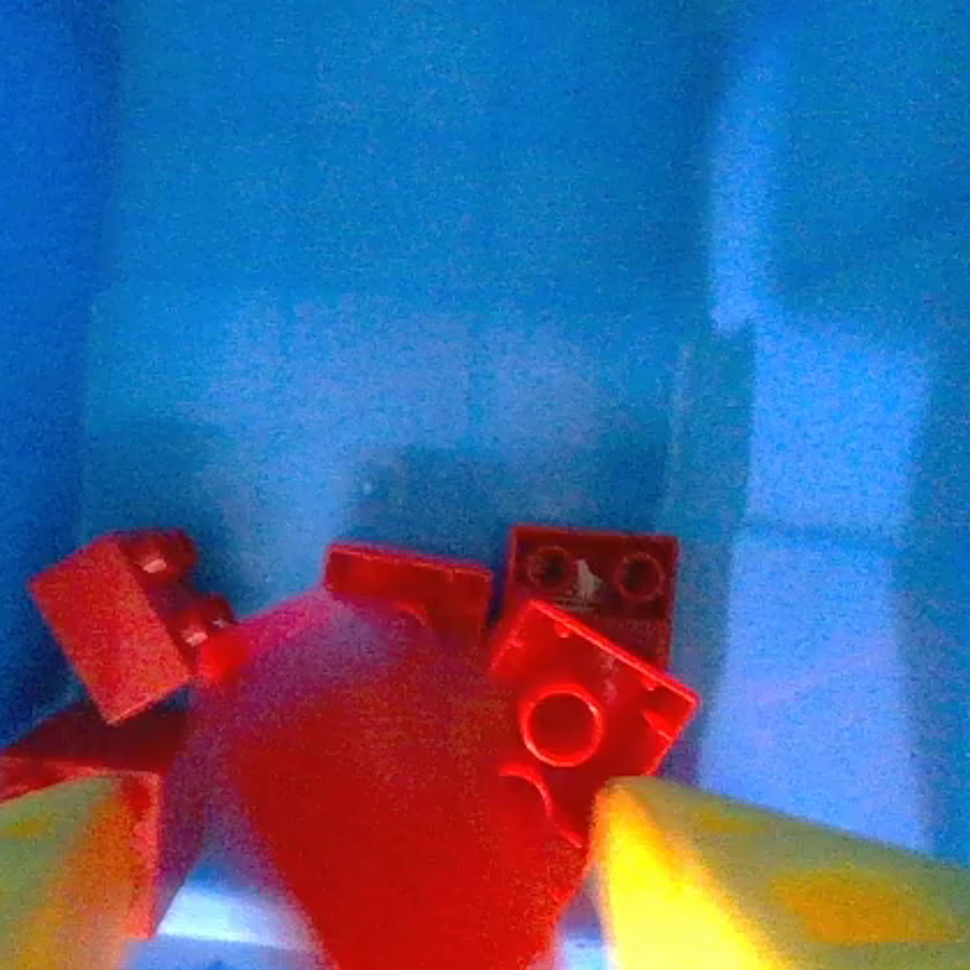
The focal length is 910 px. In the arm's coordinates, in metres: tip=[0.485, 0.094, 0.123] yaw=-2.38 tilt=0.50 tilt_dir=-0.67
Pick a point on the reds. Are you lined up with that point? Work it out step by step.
Reds: pixel (132, 620)
Going straight down, the gripper lands at: (401, 667)
Gap right in the image ≈ -0.049 m
Gap up in the image ≈ 0.012 m
Image right, in the arm's axes = (cos(yaw), sin(yaw)) = (cos(-2.38), sin(-2.38)) = (-0.724, -0.690)
Image up, in the arm's axes = (-sin(yaw), cos(yaw)) = (0.690, -0.724)
Move = gap right · image right + gap up · image up = -0.049 · (-0.724, -0.690) + 0.012 · (0.690, -0.724) = (0.044, 0.025) m
Goal = tip + move = (0.485, 0.094) + (0.044, 0.025) = (0.529, 0.119) m
Distance to move = √(0.044² + 0.025²) = 0.051 m
Lined up (within 0.02 m)? 0.051 ≥ 0.02, so no
